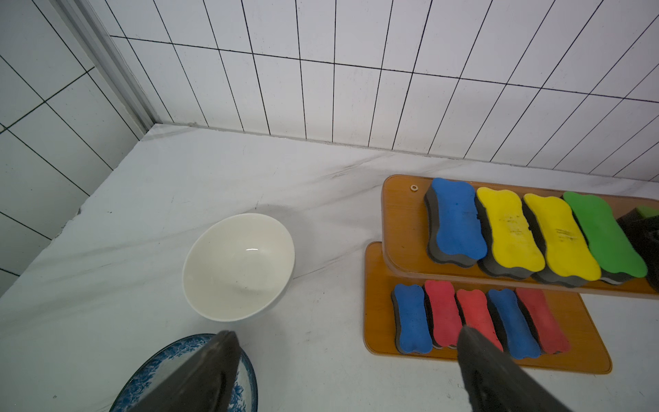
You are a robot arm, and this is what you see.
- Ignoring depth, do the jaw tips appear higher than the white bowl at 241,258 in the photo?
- no
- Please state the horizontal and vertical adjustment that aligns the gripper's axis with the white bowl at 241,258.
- 13.3 cm to the left; 10.9 cm down
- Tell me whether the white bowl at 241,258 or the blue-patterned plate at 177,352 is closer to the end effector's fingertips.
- the blue-patterned plate
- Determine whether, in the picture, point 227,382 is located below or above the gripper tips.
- below
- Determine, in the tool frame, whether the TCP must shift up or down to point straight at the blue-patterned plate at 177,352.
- down
